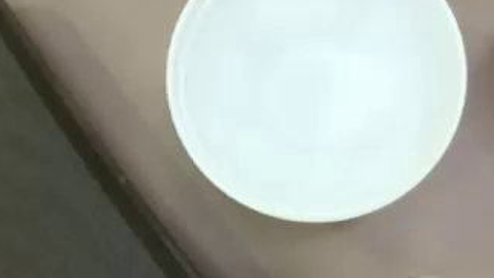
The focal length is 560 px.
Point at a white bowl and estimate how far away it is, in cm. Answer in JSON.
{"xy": [316, 54], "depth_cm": 20.4}
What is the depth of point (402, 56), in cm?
19.8
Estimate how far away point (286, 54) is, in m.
0.20
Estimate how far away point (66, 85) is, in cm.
26.8
